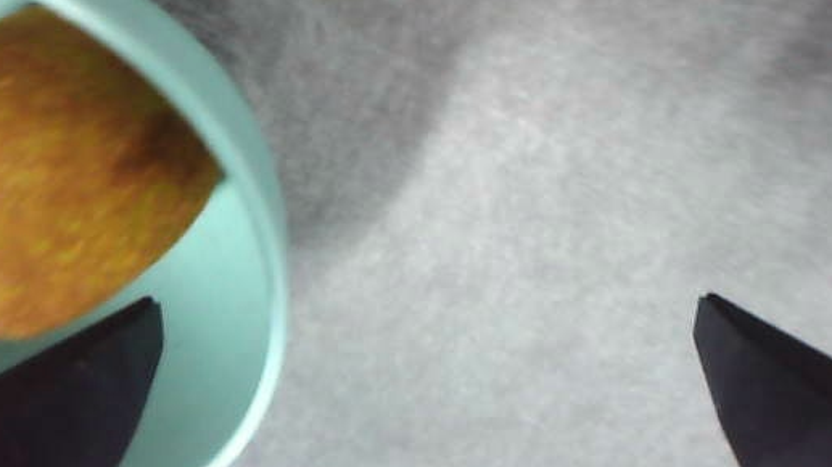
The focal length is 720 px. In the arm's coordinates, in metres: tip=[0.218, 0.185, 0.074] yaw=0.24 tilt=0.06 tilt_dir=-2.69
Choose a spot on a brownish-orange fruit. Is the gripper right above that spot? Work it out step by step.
Brownish-orange fruit: at (39, 181)
Where the gripper would land: (444, 185)
Error right in the image ≈ -0.067 m
Error up in the image ≈ 0.021 m
Image right, in the arm's axes = (cos(yaw), sin(yaw)) = (cos(0.24), sin(0.24)) = (0.971, 0.238)
Image up, in the arm's axes = (-sin(yaw), cos(yaw)) = (-0.238, 0.971)
Move = error right × image right + error up × image up = -0.067 × (0.971, 0.238) + 0.021 × (-0.238, 0.971) = (-0.070, 0.004) m
Target = tip + move = (0.218, 0.185) + (-0.070, 0.004) = (0.148, 0.189) m
Length of the move = √((-0.070)² + 0.004²) = 0.070 m
Lined up (within 0.02 m)? 0.070 ≥ 0.02, so no
